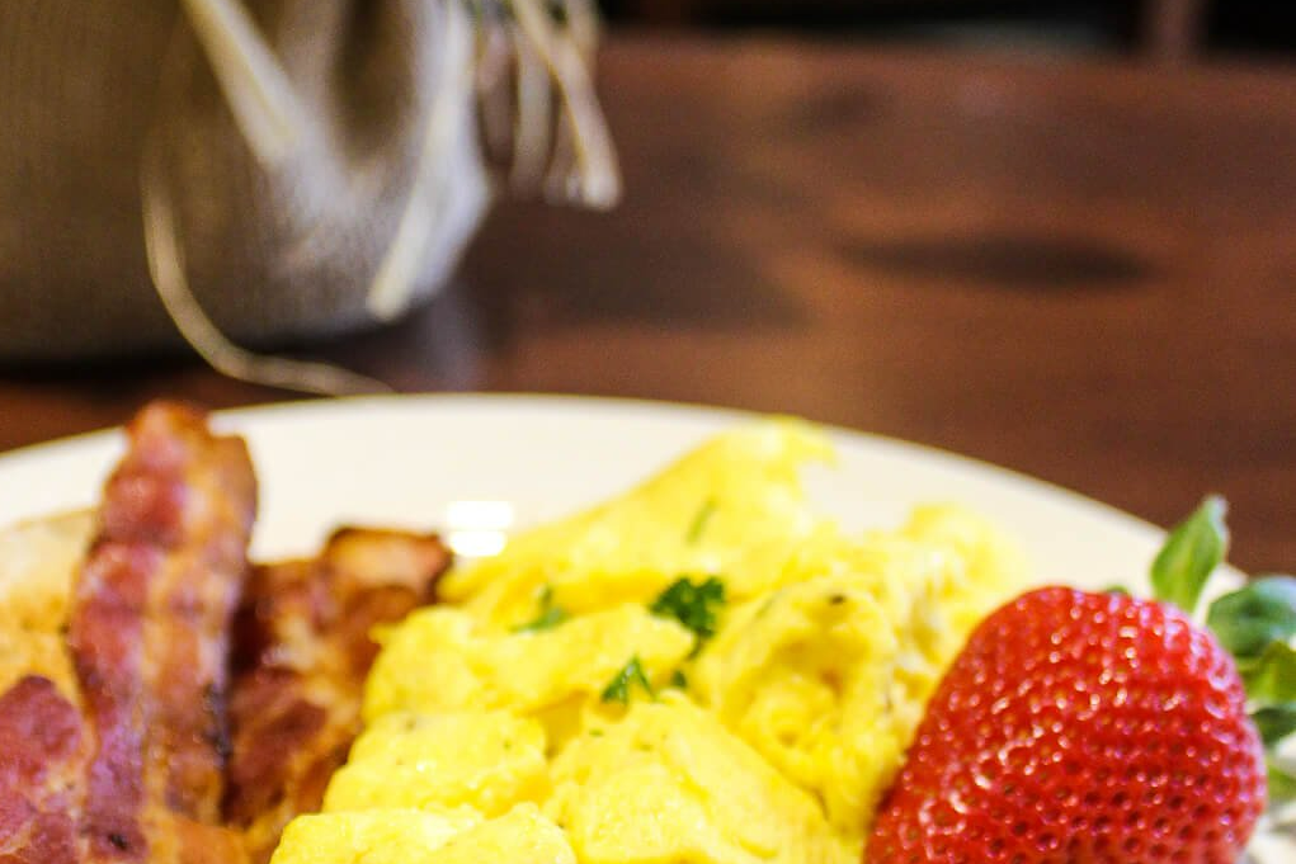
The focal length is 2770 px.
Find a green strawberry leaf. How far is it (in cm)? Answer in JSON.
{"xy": [1191, 556], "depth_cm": 36.8}
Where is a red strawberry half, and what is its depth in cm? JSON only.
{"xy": [1071, 768], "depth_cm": 33.8}
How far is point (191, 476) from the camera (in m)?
0.392
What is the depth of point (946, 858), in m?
0.334
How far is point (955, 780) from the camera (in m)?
0.338
